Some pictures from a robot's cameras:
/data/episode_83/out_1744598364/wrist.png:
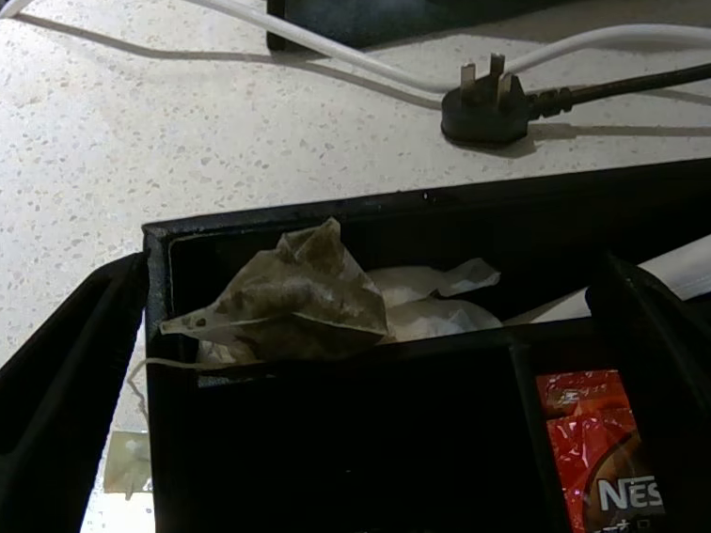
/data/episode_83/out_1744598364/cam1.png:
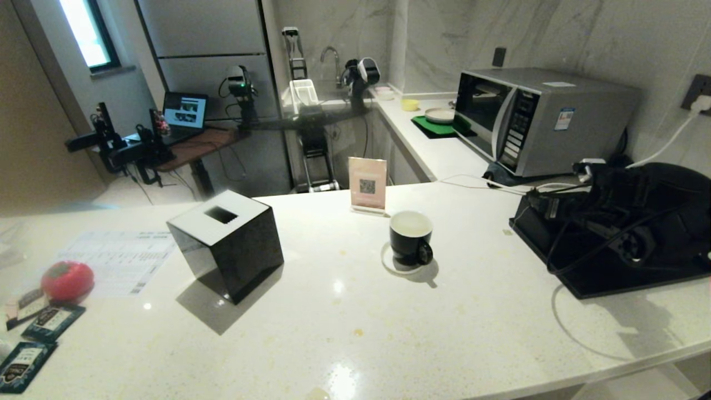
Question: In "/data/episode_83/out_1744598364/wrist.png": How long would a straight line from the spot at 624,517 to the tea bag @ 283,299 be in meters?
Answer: about 0.103 meters

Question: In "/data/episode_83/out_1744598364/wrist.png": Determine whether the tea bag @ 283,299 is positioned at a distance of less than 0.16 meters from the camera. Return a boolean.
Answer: true

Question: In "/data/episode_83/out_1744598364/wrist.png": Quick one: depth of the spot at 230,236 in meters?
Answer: about 0.140 meters

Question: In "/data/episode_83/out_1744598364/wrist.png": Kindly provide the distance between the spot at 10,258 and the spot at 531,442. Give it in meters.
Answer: about 0.218 meters

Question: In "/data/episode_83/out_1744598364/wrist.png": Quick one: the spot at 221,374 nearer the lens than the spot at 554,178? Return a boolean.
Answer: true

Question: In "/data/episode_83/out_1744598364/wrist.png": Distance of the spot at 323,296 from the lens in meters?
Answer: about 0.124 meters

